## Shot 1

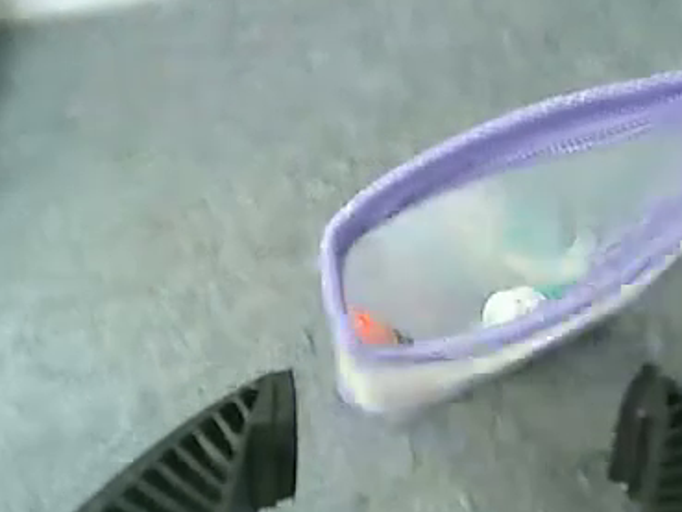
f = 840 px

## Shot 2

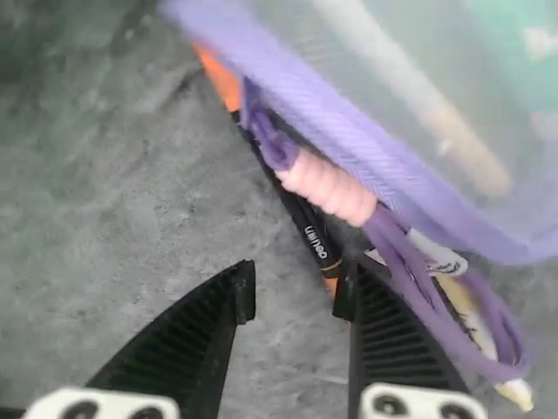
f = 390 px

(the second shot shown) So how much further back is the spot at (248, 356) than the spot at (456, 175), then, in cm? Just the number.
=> 2.6
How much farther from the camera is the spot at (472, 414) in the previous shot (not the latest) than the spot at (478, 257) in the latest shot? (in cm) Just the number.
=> 15.6
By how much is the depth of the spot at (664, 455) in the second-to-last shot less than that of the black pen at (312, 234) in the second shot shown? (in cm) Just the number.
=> 4.5
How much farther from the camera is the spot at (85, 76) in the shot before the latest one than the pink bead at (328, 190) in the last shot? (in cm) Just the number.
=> 27.2
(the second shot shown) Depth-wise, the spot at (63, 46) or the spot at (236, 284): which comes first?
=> spot at (236, 284)
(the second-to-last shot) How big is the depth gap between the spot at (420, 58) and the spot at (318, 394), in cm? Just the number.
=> 6.7
